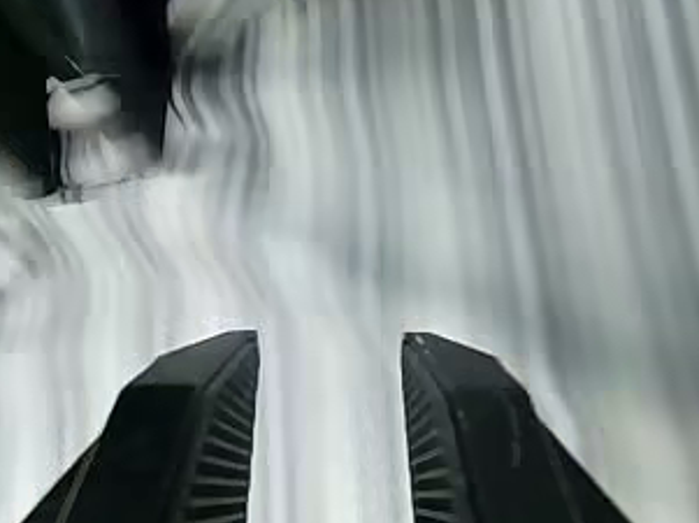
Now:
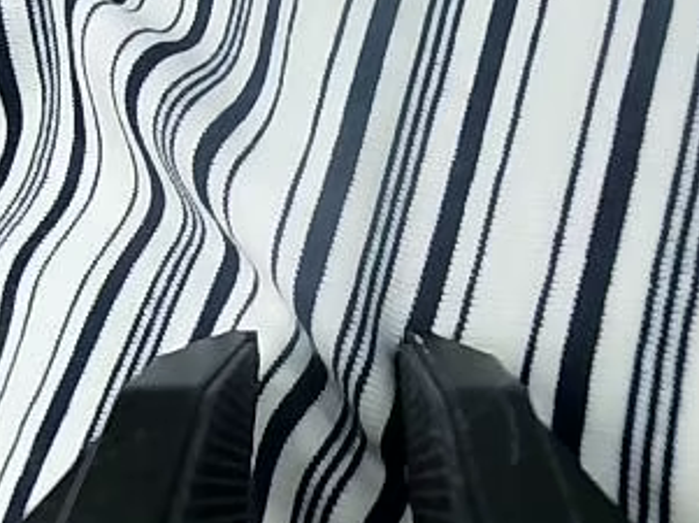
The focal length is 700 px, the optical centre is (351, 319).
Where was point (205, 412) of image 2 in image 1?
on the gripper
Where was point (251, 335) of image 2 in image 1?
on the gripper
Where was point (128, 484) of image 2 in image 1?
on the gripper
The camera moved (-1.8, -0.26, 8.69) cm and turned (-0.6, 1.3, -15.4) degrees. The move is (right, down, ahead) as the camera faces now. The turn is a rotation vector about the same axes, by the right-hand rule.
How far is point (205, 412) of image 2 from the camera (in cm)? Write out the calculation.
Match in image 1: it moves with the camera, so can't triangulate
Estimated depth ~ 7.0 cm
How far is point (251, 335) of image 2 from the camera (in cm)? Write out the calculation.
Match in image 1: it moves with the camera, so can't triangulate
Estimated depth ~ 9.0 cm
